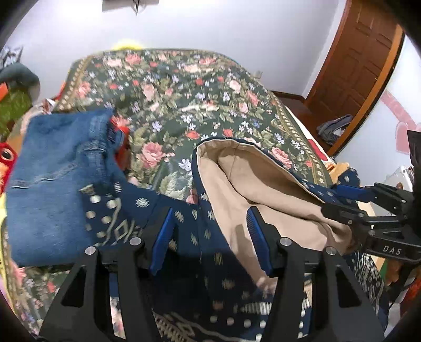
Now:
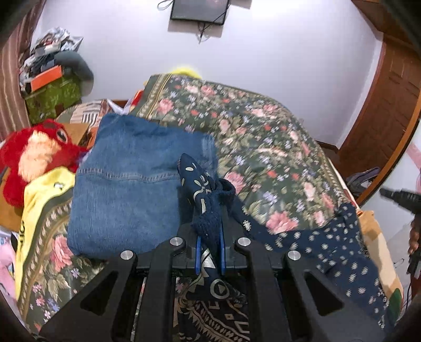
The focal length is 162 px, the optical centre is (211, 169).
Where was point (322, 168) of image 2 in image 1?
[278, 117]
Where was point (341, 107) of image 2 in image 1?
[303, 57]
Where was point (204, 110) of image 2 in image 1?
[124, 81]
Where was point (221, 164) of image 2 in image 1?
[138, 135]
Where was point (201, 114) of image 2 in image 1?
[122, 86]
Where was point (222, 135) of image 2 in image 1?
[149, 102]
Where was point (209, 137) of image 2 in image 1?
[105, 111]
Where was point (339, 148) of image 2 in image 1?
[305, 97]
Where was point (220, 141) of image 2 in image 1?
[146, 110]
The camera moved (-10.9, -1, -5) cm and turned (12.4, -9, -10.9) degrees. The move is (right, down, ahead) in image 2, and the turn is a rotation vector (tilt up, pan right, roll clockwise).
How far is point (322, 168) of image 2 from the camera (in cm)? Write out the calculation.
Match in image 1: (278, 117)
Lens distortion: too large to triangulate
Depth ≈ 48.9 cm
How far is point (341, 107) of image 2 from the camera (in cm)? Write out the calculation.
Match in image 1: (303, 57)
Lens distortion: too large to triangulate
Depth ≈ 138.3 cm
